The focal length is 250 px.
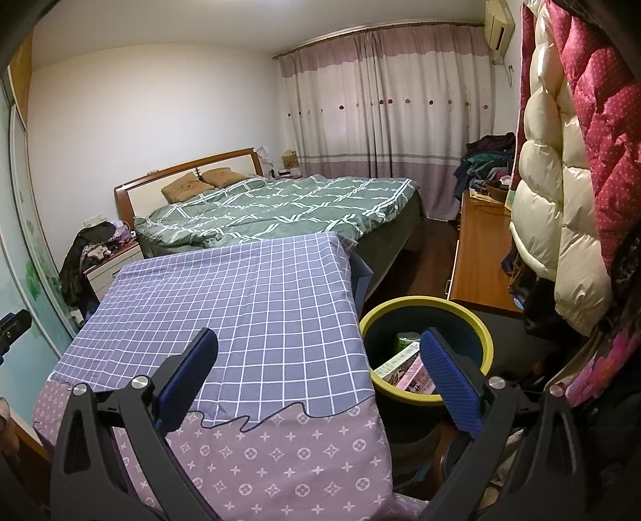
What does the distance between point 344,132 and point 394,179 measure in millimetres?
1339

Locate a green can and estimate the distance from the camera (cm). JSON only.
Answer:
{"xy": [407, 341], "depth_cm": 43.5}

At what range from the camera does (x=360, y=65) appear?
238.8 cm

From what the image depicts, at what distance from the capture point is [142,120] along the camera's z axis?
177.3 centimetres

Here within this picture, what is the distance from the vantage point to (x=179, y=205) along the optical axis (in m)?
2.034

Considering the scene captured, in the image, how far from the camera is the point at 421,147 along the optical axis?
2.541 m

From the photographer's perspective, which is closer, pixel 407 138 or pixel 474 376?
pixel 474 376

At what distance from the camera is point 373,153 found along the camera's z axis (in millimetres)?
2912

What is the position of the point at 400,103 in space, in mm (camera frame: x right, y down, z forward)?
(999, -1925, 2419)

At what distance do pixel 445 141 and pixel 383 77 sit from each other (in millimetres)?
1117

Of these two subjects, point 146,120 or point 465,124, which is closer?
point 146,120

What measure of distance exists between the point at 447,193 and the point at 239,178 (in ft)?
8.087

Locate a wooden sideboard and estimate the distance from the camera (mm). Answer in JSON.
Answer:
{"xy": [479, 257], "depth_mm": 814}

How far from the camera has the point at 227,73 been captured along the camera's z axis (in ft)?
7.916

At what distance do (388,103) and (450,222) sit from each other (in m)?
1.677

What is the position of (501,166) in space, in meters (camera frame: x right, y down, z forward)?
(1.565, -0.818, 1.546)

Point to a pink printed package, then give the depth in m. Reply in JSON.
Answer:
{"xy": [417, 375], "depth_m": 0.347}

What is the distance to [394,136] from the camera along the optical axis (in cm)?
266.0

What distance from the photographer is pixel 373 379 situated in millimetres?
307

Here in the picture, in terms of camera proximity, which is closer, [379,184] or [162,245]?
[162,245]
